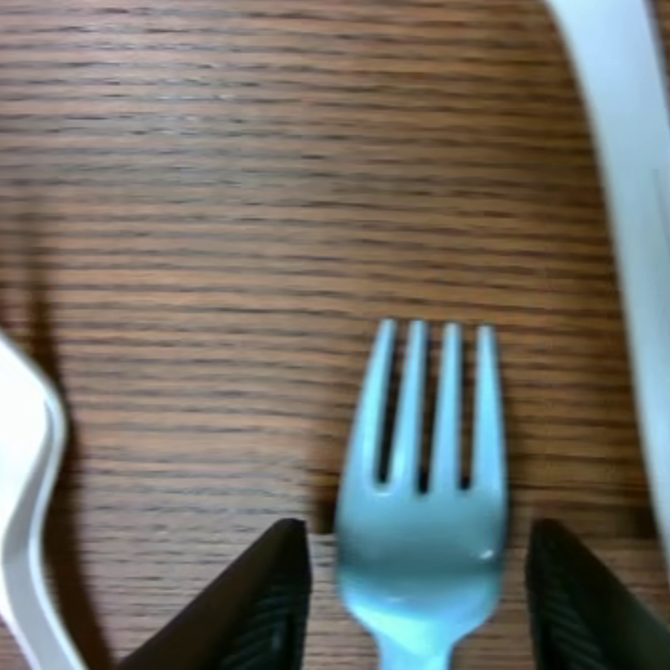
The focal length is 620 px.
Suppose a robot drags the white handle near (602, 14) a little to the left. Relative to the image, is that away from the centre or toward the centre? -> toward the centre
To slide the white handle toward the centre of the photo, which side of it should I push, left or right? -> right
